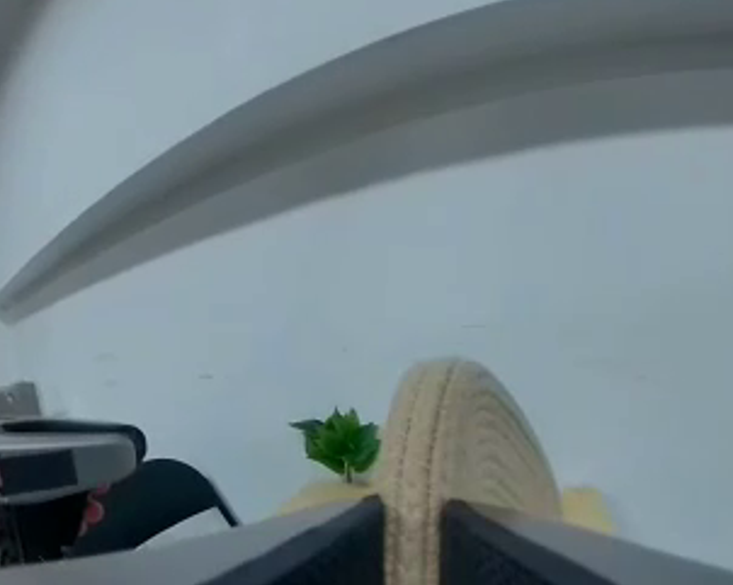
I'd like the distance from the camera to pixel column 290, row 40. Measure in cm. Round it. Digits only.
56
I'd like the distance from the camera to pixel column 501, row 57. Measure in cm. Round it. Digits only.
53
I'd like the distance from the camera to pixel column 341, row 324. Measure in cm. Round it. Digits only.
73
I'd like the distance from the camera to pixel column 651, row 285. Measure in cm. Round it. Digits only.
47
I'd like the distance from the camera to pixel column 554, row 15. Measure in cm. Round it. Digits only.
42
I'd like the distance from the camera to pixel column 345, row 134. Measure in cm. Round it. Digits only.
70
